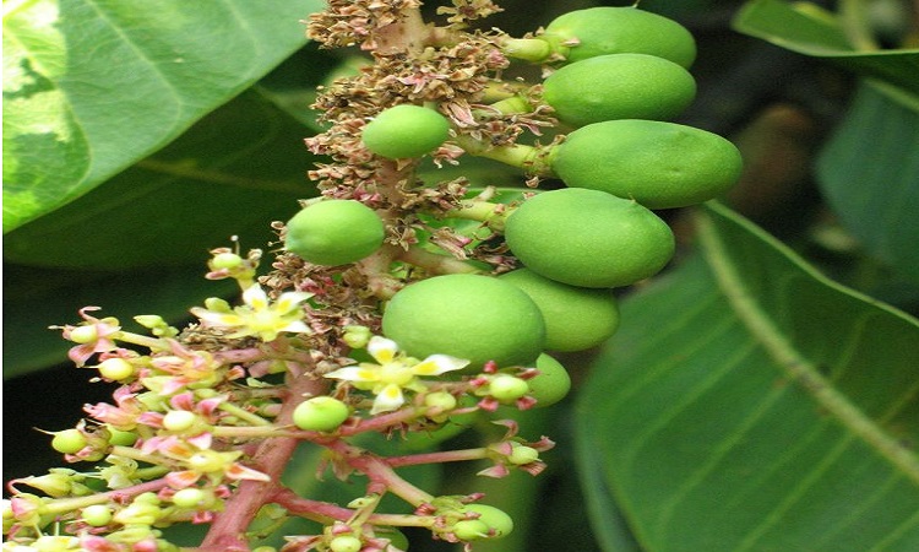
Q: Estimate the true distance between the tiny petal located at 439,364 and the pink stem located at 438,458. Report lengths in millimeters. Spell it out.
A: ten millimetres
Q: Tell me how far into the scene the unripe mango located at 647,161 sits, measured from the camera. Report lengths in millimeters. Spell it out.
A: one hundred thirty-three millimetres
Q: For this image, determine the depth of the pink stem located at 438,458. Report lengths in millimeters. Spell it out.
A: one hundred twenty-eight millimetres
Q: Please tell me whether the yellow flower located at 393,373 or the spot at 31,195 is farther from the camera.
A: the spot at 31,195
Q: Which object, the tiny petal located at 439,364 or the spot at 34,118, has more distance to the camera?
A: the spot at 34,118
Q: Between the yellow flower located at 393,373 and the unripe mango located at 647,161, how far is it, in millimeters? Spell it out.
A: twenty-five millimetres
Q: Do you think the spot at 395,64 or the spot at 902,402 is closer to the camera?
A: the spot at 395,64
